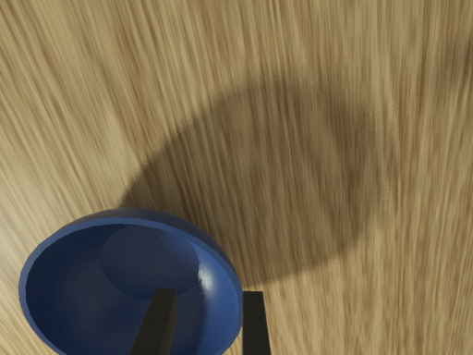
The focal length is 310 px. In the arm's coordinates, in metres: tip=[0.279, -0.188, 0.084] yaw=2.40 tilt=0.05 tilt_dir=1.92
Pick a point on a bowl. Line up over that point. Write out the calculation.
Bowl: pixel (120, 280)
Going straight down, the gripper lands at: (213, 247)
Offset right in the image ≈ -0.054 m
Offset up in the image ≈ -0.036 m
Image right, in the arm's axes = (cos(yaw), sin(yaw)) = (cos(2.40), sin(2.40)) = (-0.737, 0.675)
Image up, in the arm's axes = (-sin(yaw), cos(yaw)) = (-0.675, -0.737)
Move = offset right · image right + offset up · image up = -0.054 · (-0.737, 0.675) + (-0.036) · (-0.675, -0.737) = (0.064, -0.010) m
Target = tip + move = (0.279, -0.188) + (0.064, -0.010) = (0.343, -0.198) m
Length of the move = √(0.064² + (-0.010)²) = 0.065 m
Lined up before the move (within 0.02 m)? 0.065 ≥ 0.02, so no
